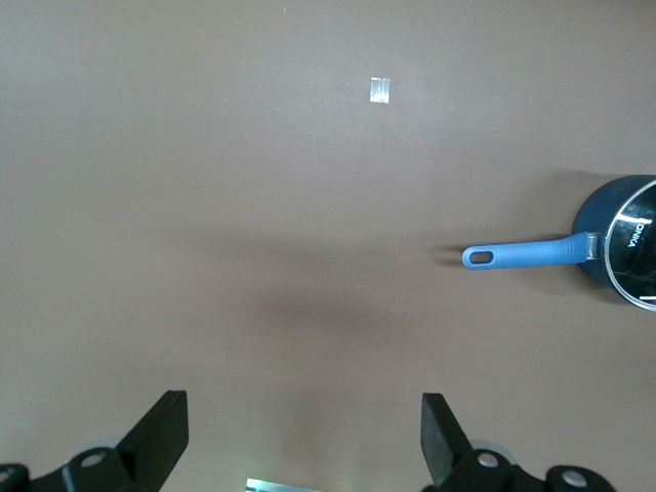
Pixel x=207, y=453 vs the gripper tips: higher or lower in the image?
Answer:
lower
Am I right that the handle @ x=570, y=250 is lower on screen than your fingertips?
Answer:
no
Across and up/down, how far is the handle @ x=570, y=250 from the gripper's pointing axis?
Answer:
30 cm to the right / 3 cm up
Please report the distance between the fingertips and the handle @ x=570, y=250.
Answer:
approx. 44 cm
